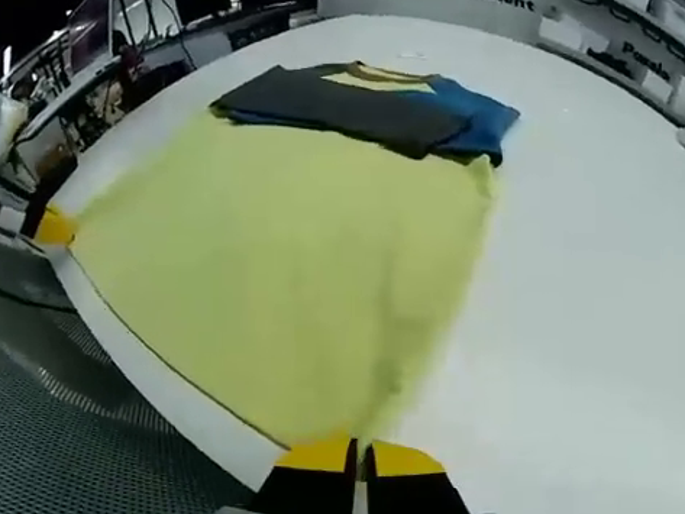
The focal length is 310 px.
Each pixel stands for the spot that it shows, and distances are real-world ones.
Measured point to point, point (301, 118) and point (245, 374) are 24.4cm apart.
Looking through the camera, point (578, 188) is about 21.3cm away.
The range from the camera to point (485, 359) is 13.5cm.
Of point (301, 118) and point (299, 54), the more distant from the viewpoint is point (299, 54).
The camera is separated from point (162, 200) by 23.9cm.
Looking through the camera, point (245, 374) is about 14.1cm away.
